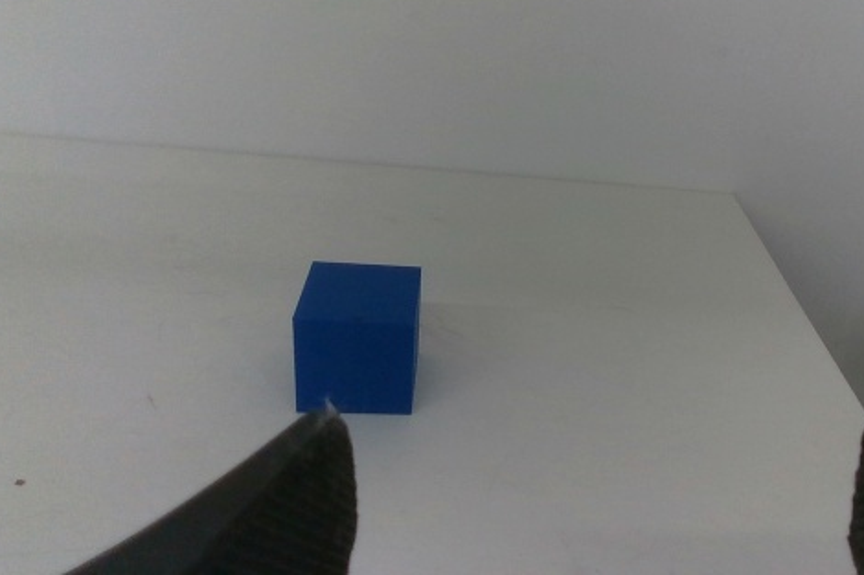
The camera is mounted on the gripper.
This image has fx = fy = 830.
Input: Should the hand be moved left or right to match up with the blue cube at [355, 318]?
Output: Left, that's it.
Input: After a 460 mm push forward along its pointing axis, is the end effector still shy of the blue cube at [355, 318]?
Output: No
